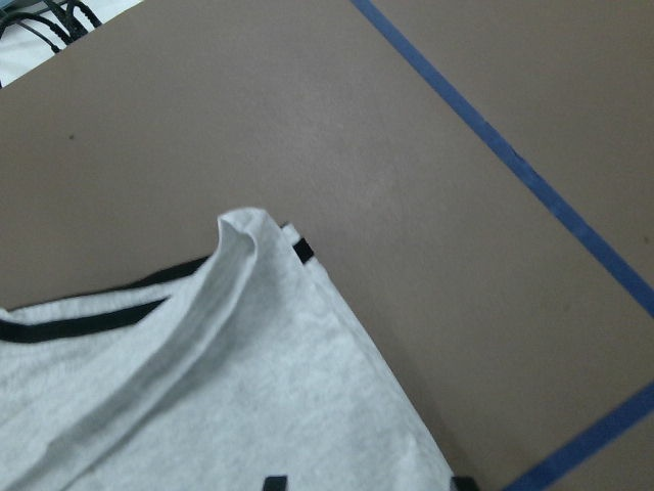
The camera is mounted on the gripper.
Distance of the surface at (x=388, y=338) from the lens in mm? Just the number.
242
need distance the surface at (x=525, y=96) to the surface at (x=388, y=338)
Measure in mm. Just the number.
163
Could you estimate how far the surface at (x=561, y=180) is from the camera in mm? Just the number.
257
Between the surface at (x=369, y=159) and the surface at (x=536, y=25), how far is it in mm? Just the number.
137
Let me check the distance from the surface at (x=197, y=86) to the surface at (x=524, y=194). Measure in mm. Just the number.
221
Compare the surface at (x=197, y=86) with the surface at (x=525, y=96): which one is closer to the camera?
surface at (x=525, y=96)
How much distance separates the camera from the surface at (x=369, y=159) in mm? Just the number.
280
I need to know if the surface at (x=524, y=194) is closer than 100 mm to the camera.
no
